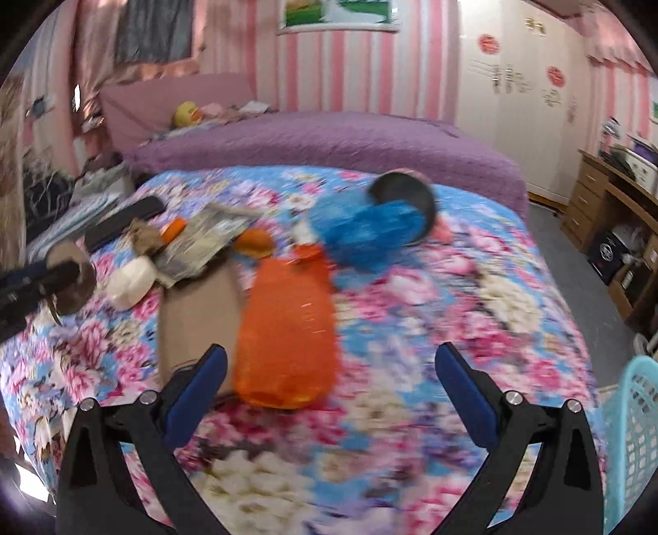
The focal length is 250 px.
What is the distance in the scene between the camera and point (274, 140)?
2.994 ft

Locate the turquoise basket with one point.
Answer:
(633, 445)

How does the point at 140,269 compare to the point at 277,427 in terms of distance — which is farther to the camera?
the point at 140,269

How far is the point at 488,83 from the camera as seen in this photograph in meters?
1.401

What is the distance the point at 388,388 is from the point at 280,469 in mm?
80

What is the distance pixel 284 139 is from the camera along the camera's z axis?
91.2 cm

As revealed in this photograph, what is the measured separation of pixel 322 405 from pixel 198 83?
8.488 feet

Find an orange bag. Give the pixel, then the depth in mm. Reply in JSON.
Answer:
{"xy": [284, 329], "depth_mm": 161}

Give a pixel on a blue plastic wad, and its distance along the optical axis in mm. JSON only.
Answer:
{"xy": [370, 235], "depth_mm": 197}

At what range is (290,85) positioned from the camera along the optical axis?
2326 millimetres

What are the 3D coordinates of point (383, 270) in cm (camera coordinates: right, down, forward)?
(4.8, 0.1, 22.5)

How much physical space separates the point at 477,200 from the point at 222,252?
1.185ft

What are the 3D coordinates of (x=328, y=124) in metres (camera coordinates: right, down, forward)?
(-0.007, -0.753, 1.160)

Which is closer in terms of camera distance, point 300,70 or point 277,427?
point 277,427

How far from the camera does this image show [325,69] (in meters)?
2.151

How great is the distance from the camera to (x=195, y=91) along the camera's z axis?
1586 millimetres

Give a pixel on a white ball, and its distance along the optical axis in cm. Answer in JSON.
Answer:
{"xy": [132, 280], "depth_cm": 18.2}

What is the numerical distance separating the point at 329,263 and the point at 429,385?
13.4 cm

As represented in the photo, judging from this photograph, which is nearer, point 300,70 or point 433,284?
point 433,284

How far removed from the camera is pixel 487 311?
0.590 feet

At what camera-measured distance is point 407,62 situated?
1914mm
